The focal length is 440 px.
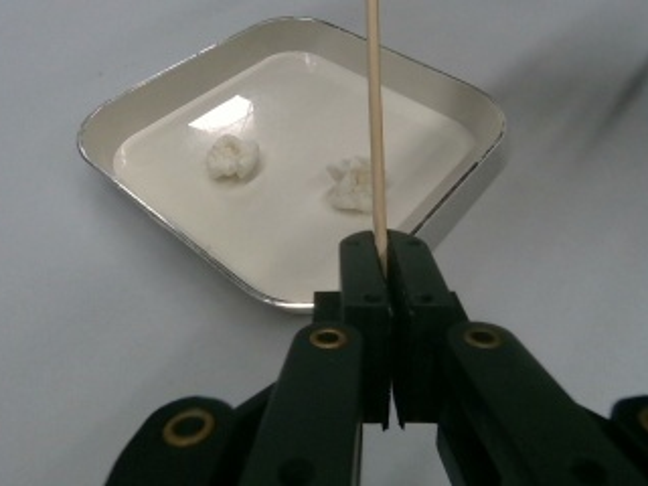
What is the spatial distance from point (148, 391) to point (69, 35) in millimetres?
241

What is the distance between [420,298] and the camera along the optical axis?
0.076 meters

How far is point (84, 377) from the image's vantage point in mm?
145

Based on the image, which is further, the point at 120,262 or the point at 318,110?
the point at 318,110

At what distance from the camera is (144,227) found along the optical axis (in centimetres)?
18.3

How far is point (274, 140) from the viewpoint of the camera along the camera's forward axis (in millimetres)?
212

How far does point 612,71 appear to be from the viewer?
256 millimetres

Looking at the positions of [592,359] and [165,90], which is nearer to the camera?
[592,359]

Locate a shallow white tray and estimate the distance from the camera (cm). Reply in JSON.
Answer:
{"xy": [156, 86], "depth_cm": 21.5}

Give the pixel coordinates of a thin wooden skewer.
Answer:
[371, 112]

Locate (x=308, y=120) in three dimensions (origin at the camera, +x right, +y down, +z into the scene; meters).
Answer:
(-0.007, -0.062, 0.221)

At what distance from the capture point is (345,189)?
179 mm

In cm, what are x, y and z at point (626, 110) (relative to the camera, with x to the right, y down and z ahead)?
(16.5, -7.2, 23.3)

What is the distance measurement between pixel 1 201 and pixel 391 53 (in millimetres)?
196

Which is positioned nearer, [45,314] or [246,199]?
[45,314]

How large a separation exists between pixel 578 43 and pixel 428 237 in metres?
0.197

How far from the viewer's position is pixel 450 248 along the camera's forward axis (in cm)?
17.8

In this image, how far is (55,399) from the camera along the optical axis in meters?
0.141

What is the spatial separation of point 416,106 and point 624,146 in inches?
4.18
